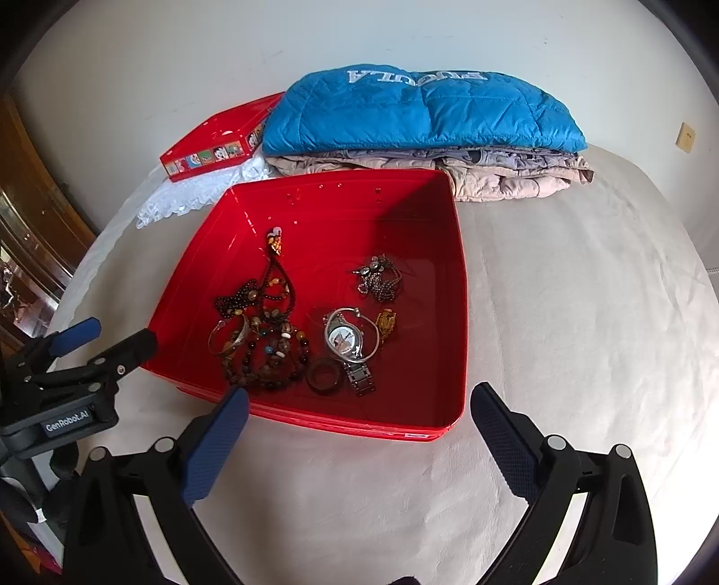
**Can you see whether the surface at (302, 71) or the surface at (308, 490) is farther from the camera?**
The surface at (302, 71)

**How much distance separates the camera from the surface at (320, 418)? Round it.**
~14 cm

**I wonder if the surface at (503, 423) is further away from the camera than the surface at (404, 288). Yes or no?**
No

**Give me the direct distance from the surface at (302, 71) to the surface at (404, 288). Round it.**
~57 cm

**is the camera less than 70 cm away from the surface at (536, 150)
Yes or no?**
Yes

